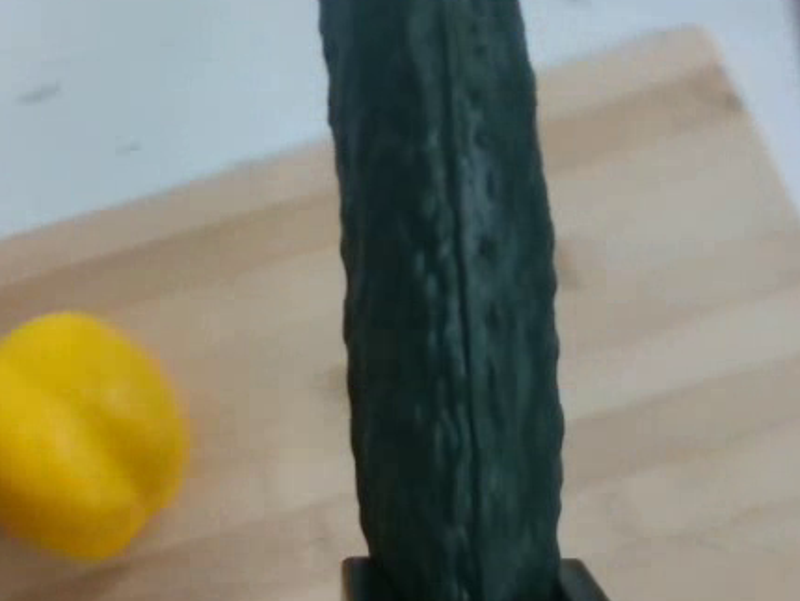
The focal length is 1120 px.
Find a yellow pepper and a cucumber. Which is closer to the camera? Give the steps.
Yellow pepper: pixel (62, 456), depth ≈ 35.3 cm
Cucumber: pixel (453, 345), depth ≈ 15.4 cm
Comparison: 15.4 < 35.3
Answer: cucumber
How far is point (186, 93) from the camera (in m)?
0.45
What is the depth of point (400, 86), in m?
0.16
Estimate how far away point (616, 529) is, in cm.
40.1
